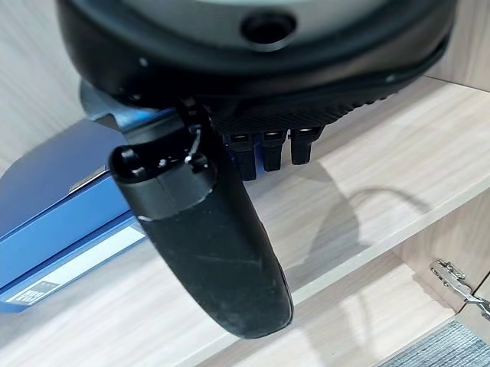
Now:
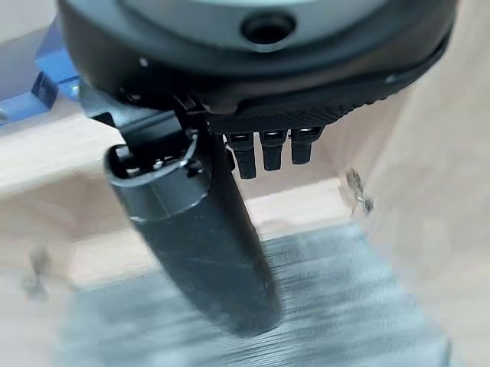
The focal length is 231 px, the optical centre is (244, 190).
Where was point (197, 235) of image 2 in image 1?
on the gripper
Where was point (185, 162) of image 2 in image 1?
moved
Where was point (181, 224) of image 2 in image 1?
on the gripper
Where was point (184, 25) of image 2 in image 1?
on the gripper
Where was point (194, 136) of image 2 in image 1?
on the gripper
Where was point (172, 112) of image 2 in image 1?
on the gripper
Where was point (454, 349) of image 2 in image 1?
out of view
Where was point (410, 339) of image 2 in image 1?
out of view
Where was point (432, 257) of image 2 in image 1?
out of view
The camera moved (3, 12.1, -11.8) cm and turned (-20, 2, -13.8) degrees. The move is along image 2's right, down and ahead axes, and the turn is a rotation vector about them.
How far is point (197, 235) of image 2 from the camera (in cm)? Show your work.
Same point in image 1: it moves with the camera, so can't triangulate
Depth by eye ≈ 6.5 cm
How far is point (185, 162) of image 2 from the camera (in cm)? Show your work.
Same point in image 1: it moved, so can't triangulate
Depth by eye ≈ 5.6 cm
